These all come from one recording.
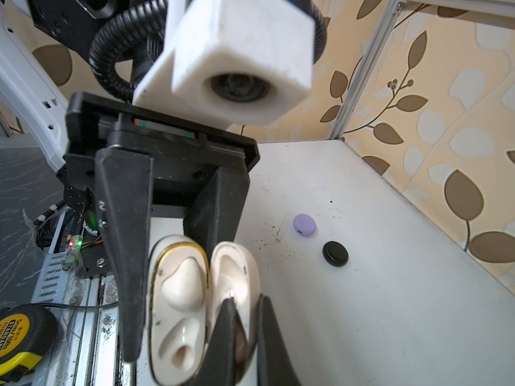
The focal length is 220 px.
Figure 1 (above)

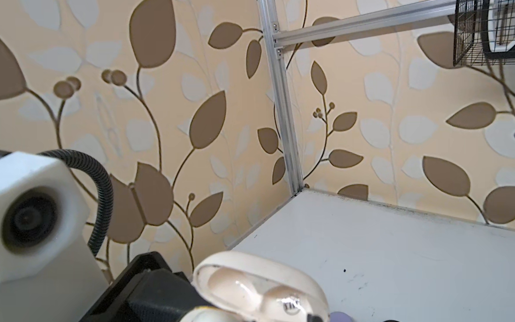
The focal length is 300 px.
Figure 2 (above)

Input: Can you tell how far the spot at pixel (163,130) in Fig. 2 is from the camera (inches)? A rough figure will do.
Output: 25 inches
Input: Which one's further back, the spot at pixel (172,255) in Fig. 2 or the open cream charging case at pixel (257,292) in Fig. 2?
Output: The spot at pixel (172,255) in Fig. 2
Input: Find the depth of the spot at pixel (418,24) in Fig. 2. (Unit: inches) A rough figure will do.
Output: 23 inches
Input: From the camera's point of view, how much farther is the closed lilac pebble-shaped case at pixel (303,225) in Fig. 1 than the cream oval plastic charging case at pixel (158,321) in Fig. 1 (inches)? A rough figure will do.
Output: 15 inches
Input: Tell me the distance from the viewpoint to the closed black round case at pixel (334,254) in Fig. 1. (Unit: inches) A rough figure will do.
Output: 17 inches
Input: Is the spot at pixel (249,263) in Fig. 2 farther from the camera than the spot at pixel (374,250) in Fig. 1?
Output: No
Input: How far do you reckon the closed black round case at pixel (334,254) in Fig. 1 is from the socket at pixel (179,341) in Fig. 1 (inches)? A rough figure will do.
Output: 15 inches
